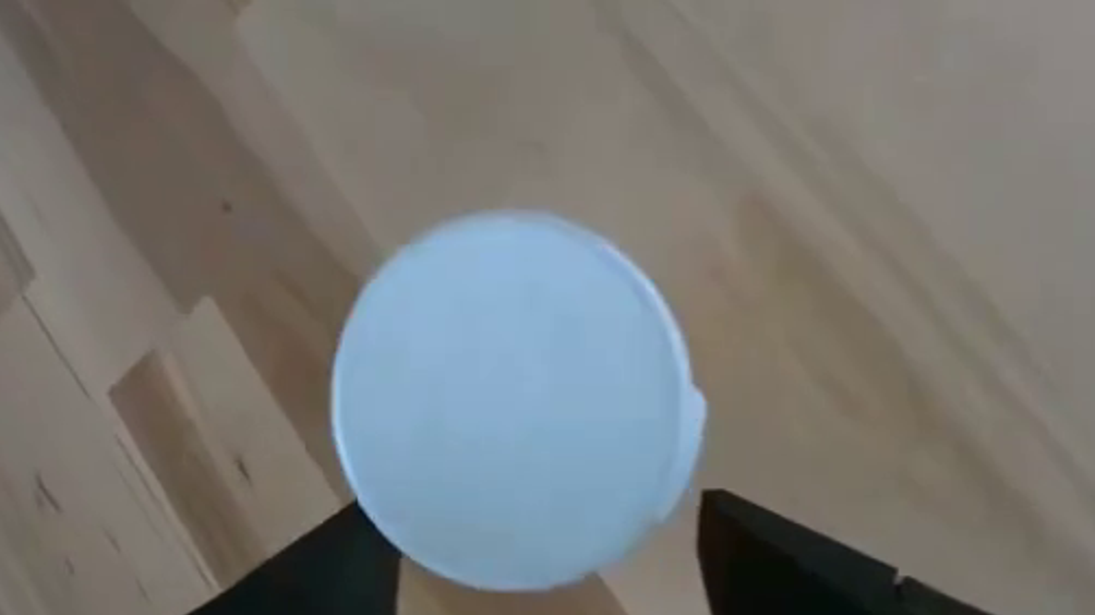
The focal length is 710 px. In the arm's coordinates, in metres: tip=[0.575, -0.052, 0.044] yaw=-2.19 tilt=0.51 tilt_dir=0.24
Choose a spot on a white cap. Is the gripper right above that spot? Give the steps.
White cap: pixel (515, 406)
Where the gripper would land: (556, 515)
Offset right in the image ≈ 0.003 m
Offset up in the image ≈ 0.018 m
Image right, in the arm's axes = (cos(yaw), sin(yaw)) = (cos(-2.19), sin(-2.19)) = (-0.580, -0.814)
Image up, in the arm's axes = (-sin(yaw), cos(yaw)) = (0.814, -0.580)
Move = offset right × image right + offset up × image up = 0.003 × (-0.580, -0.814) + 0.018 × (0.814, -0.580) = (0.013, -0.013) m
Goal = tip + move = (0.575, -0.052) + (0.013, -0.013) = (0.588, -0.065) m
Length of the move = √(0.013² + (-0.013)²) = 0.018 m
Lined up (within 0.02 m)? 0.018 < 0.02, so yes
